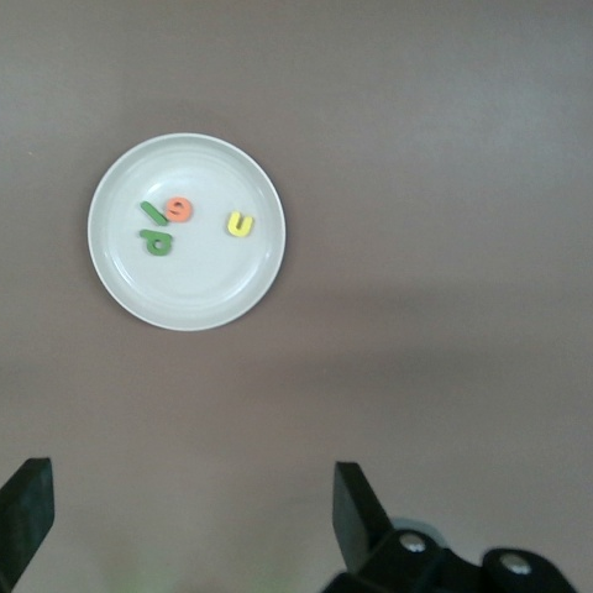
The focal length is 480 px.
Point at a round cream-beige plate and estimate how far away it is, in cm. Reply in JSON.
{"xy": [200, 278], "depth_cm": 51.4}
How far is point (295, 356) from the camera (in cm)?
54.4
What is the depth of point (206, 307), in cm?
51.6
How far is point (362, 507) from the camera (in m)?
0.119
